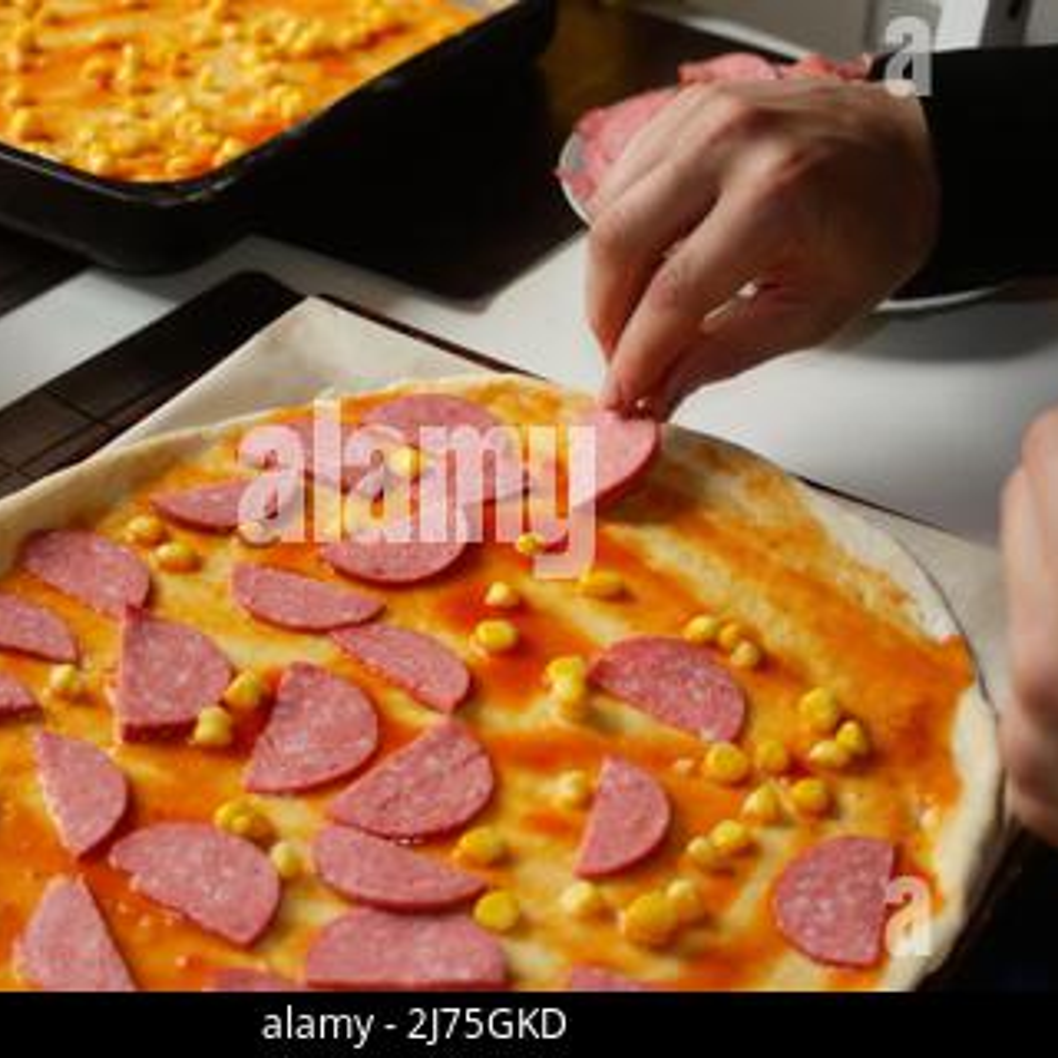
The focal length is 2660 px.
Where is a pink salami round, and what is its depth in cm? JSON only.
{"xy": [405, 953], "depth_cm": 92.9}
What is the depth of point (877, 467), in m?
1.182
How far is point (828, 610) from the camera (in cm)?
106.0
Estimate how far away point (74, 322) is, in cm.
127.9
